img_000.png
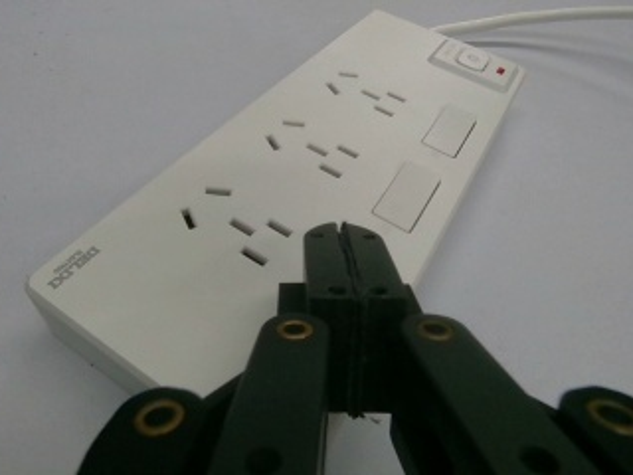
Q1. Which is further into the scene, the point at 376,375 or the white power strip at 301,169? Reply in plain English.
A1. I'd go with the white power strip at 301,169.

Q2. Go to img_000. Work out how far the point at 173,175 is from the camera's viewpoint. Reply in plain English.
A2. 136 millimetres.

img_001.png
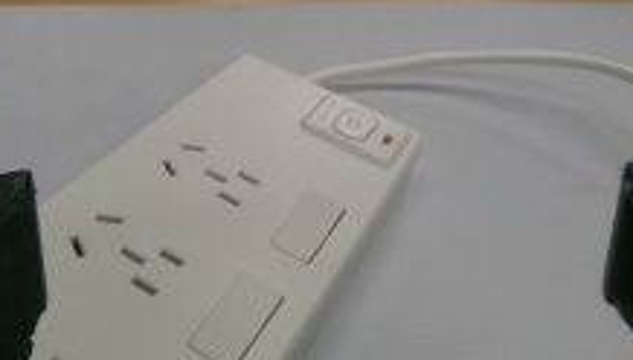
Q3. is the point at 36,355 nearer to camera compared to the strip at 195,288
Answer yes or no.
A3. yes

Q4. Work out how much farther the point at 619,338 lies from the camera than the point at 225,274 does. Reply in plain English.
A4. Close to 54 millimetres.

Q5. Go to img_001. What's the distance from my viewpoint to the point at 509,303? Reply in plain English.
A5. I'd estimate 234 millimetres.

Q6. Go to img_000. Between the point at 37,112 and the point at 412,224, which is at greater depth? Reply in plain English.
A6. The point at 37,112 sits farther back.

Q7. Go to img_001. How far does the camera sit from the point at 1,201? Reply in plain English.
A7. 78 millimetres, roughly.

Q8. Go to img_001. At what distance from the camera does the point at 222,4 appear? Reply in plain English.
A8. About 378 millimetres.

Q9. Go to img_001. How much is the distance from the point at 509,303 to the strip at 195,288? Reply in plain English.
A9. About 119 millimetres apart.

